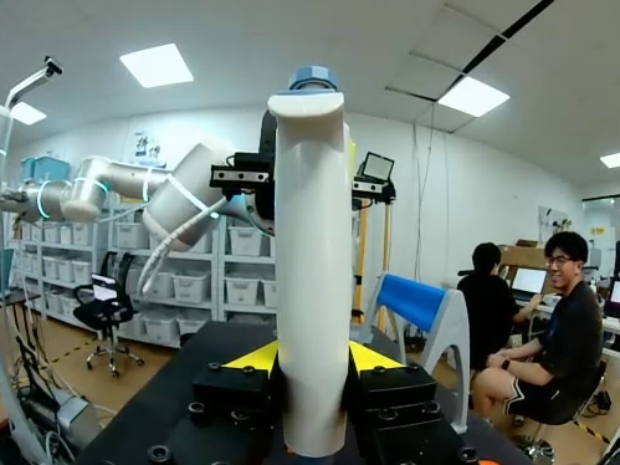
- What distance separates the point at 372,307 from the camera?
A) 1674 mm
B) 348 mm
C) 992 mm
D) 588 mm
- D)
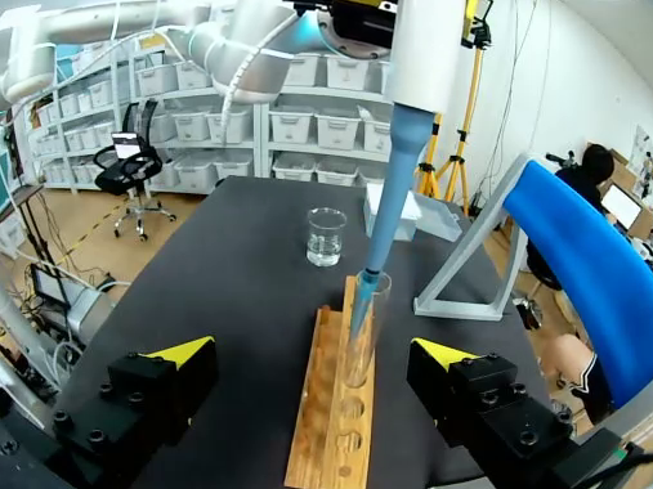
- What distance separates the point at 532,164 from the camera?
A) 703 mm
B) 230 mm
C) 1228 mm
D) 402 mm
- B)
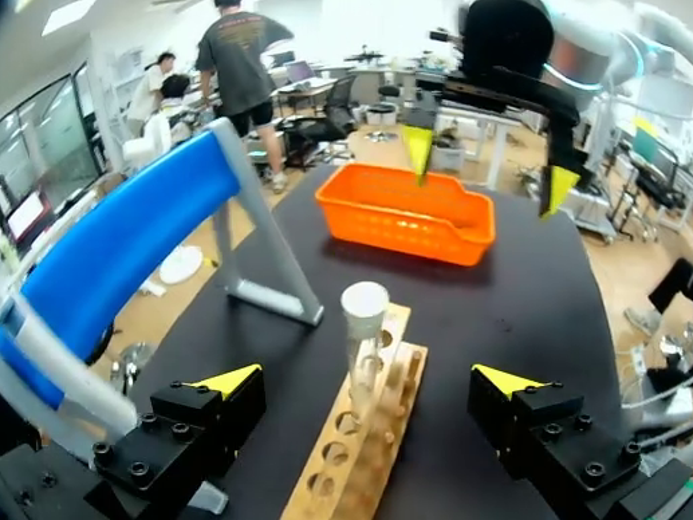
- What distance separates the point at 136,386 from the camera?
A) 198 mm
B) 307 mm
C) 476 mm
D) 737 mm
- B)
